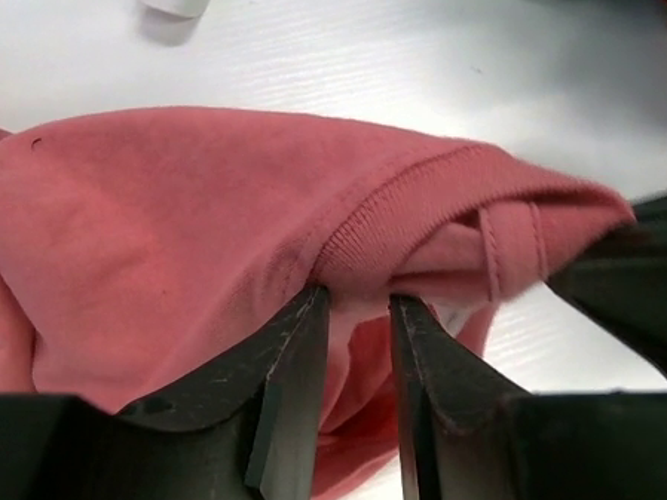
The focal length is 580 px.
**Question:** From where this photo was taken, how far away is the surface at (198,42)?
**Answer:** ~330 mm

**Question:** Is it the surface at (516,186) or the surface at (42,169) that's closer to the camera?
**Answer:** the surface at (516,186)

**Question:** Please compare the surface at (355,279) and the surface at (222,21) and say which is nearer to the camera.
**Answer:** the surface at (355,279)

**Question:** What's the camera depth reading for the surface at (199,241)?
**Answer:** ~180 mm

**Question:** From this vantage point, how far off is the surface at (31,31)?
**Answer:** ~324 mm

